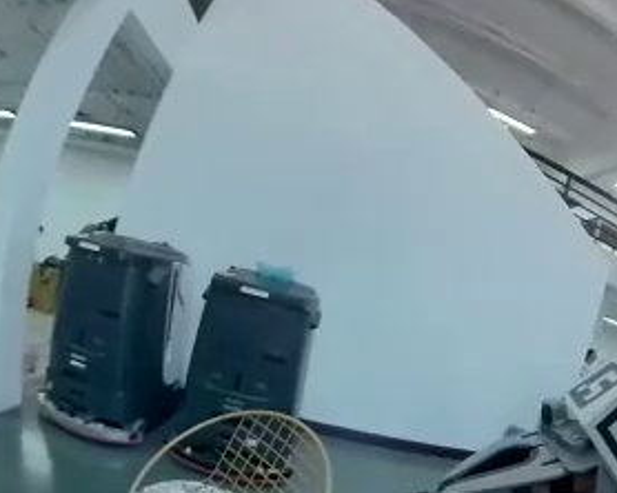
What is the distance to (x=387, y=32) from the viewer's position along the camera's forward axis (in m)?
2.533

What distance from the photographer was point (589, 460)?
0.154 m

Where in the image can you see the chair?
(223, 489)

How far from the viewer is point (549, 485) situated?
0.164 metres

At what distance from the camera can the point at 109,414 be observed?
186.7 cm

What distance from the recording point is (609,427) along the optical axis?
14.6 cm
